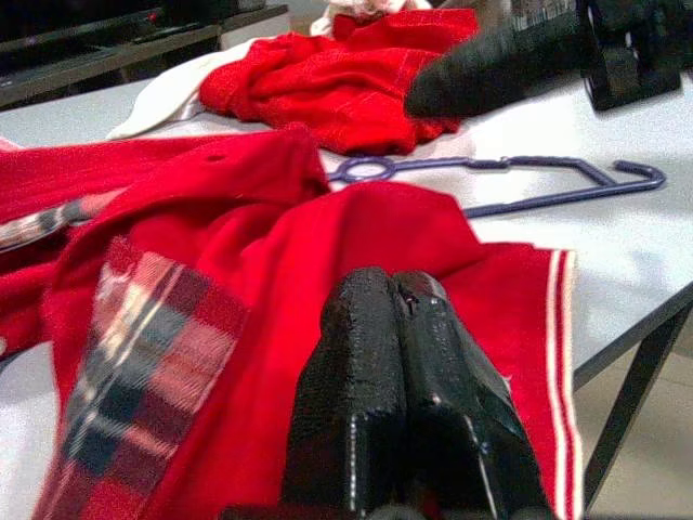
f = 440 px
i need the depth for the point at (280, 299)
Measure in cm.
roughly 15.6cm
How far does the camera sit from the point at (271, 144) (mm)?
roughly 197mm
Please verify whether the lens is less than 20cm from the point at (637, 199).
no
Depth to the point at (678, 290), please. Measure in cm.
roughly 20.8cm
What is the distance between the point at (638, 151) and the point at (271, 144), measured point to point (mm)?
roughly 284mm
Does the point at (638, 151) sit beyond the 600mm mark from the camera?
no
